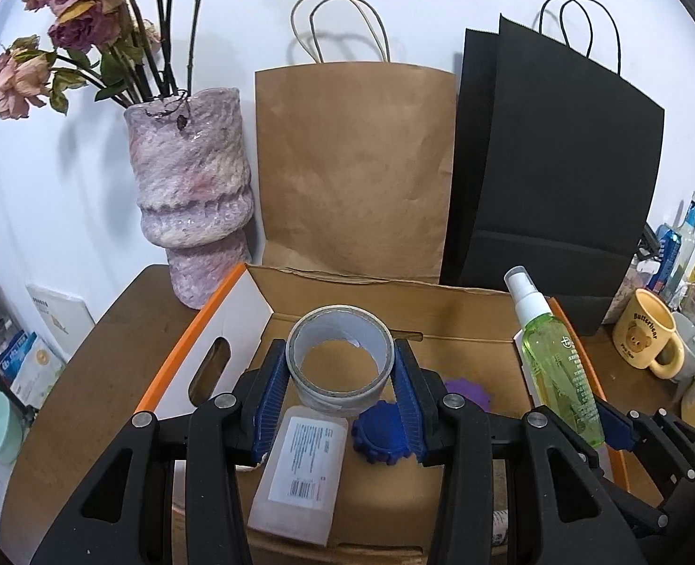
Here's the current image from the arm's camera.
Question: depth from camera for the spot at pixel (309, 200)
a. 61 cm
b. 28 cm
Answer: b

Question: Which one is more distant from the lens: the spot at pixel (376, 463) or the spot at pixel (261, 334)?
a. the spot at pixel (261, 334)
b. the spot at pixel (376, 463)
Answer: a

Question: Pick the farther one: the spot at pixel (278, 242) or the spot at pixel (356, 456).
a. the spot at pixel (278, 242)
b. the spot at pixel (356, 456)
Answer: a

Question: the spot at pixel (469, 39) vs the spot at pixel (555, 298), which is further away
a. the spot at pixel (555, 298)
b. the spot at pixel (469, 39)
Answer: a

